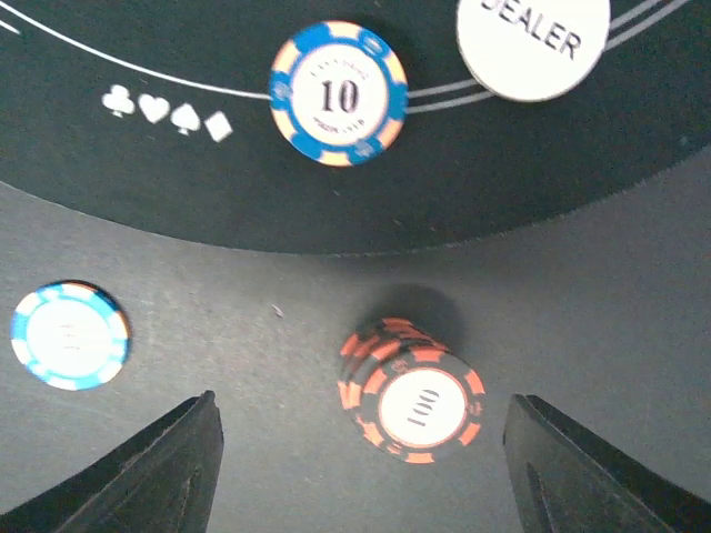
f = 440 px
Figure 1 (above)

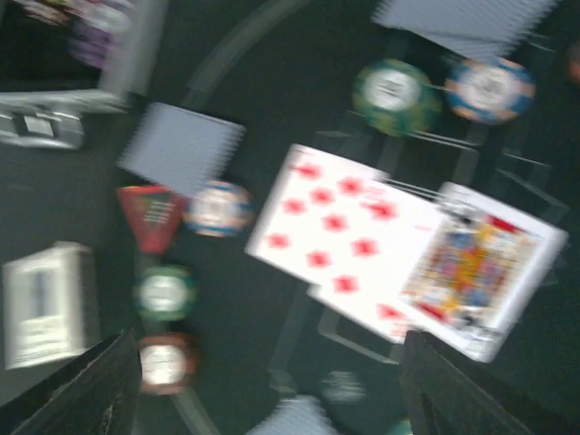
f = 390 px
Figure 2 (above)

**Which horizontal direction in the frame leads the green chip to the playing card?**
right

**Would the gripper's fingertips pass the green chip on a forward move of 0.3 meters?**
yep

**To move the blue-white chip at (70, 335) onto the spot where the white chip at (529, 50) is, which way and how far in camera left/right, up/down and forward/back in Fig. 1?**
0.155 meters to the right, 0.092 meters up, 0.018 meters back

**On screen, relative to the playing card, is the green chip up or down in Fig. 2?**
up

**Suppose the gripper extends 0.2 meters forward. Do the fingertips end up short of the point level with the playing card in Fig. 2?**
nope

